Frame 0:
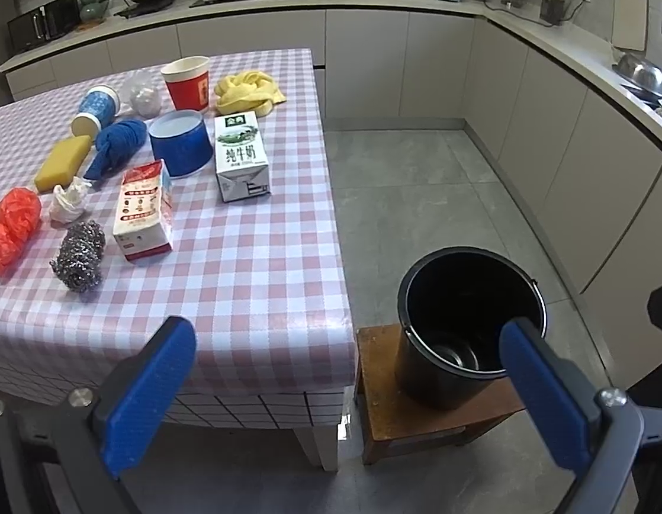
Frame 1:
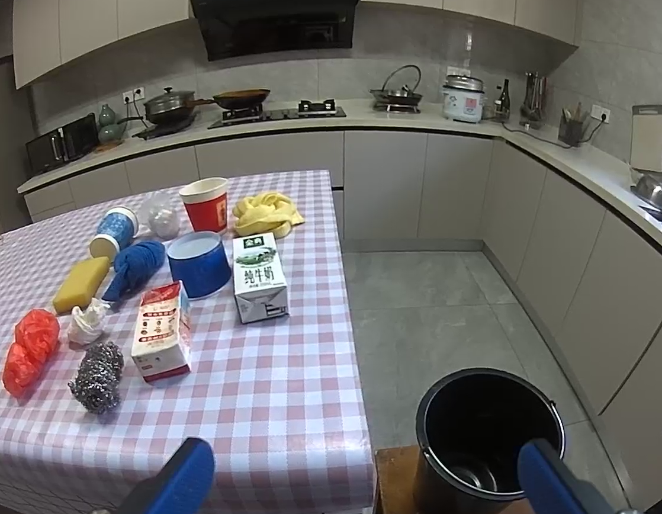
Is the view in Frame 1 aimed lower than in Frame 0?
No.

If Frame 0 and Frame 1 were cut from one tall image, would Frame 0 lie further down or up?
Down.

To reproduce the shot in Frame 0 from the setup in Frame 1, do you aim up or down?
Down.

